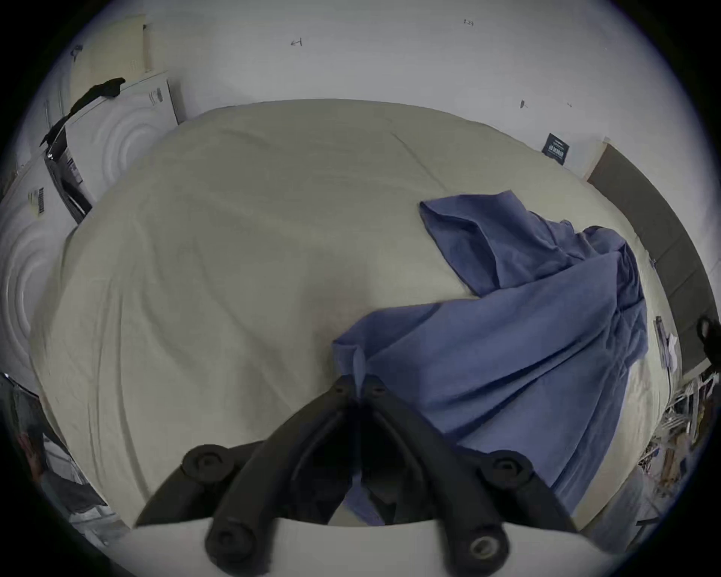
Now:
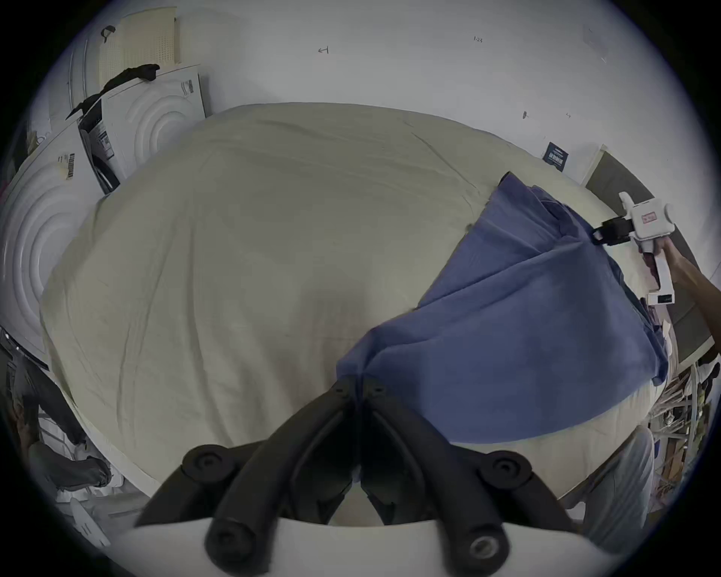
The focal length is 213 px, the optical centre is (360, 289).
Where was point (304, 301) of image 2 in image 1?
[215, 424]
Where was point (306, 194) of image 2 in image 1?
[228, 252]
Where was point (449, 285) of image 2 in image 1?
hidden
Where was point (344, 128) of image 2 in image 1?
[307, 134]
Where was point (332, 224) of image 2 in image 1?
[249, 306]
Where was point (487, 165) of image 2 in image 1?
[484, 168]
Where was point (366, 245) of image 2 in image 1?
[287, 343]
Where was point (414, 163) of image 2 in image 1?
[384, 177]
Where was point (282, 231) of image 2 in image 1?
[195, 317]
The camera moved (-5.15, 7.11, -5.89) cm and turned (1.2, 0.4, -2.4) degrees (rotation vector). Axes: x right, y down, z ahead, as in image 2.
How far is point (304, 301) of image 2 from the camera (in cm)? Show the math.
In image 1: (215, 424)
Lens distortion: too large to triangulate
Depth by eye ≈ 14.8 cm
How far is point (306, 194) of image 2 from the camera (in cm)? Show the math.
In image 1: (228, 252)
Lens distortion: too large to triangulate
Depth by eye ≈ 21.5 cm
